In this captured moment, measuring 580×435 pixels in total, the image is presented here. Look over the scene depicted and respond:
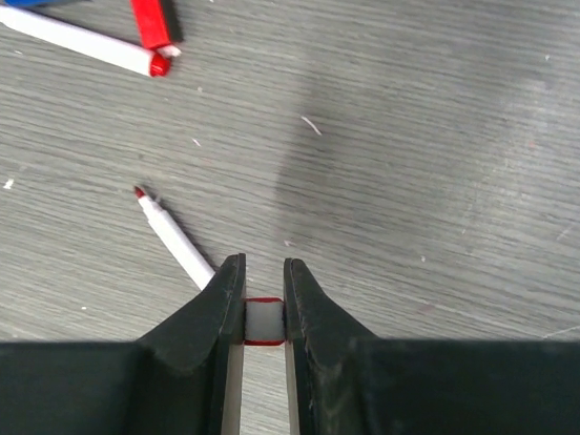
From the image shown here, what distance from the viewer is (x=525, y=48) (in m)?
0.156

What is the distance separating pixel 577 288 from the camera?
179 mm

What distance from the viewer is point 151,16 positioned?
0.162 metres

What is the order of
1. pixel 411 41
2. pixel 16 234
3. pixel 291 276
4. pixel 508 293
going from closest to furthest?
pixel 291 276, pixel 411 41, pixel 508 293, pixel 16 234

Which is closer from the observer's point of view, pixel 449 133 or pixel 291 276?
pixel 291 276

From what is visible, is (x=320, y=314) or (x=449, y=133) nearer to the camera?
(x=320, y=314)

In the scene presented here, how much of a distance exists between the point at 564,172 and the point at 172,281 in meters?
0.168

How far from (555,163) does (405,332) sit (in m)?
0.090

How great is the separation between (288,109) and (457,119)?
6.3cm

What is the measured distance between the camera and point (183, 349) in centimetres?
7.4

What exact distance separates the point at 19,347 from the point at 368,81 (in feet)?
0.512

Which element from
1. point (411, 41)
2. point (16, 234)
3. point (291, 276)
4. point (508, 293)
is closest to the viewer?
point (291, 276)

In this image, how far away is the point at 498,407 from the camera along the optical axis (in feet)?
0.104

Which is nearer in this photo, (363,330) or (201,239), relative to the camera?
(363,330)

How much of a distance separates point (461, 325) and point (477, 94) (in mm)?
94

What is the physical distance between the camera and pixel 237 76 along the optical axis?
177 millimetres

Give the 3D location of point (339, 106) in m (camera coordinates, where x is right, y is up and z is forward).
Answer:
(0.019, 0.042, 0.173)

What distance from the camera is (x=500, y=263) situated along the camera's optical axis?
0.596 ft

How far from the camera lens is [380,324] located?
0.200m

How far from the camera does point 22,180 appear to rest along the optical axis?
21.1 cm

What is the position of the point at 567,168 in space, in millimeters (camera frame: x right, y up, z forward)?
(100, 18, 166)

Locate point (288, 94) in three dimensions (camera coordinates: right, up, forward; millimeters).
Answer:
(-1, 48, 175)

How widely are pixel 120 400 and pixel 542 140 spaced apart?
0.170 m
